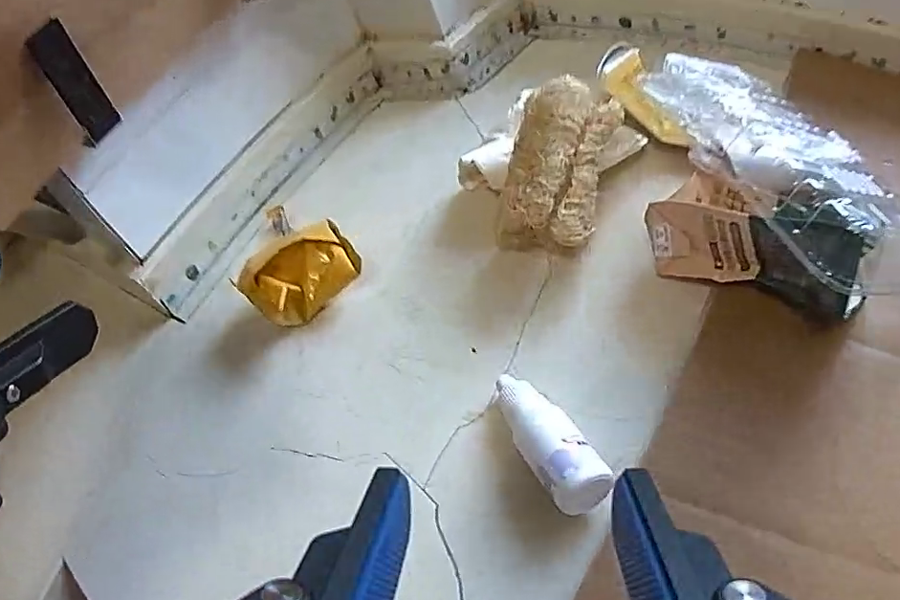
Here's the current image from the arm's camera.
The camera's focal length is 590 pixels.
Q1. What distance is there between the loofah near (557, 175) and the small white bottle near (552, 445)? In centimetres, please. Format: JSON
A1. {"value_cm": 12.6}

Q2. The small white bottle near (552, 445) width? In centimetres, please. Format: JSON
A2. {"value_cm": 2.5}

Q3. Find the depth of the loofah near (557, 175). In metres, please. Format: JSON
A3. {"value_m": 0.269}

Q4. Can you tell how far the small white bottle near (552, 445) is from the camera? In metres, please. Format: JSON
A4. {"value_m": 0.220}

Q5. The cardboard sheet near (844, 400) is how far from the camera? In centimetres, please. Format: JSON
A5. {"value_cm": 21.4}

